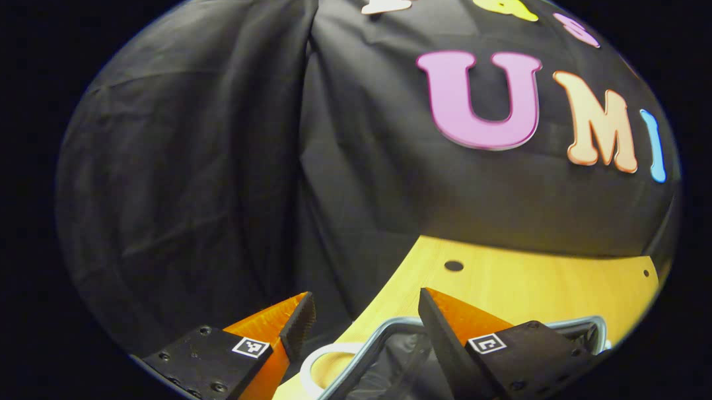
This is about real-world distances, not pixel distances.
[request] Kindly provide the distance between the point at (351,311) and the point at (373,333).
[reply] Roughly 85.1 cm.
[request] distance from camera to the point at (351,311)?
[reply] Its depth is about 99.8 cm.
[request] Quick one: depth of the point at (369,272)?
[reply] 84.0 cm from the camera.
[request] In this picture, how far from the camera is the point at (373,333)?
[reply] 27.3 cm, roughly.
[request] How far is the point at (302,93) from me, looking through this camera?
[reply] Close to 65.5 cm.
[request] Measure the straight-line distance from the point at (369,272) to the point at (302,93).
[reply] Looks like 84.4 cm.
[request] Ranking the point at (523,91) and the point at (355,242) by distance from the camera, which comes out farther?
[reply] The point at (355,242), it's more distant.
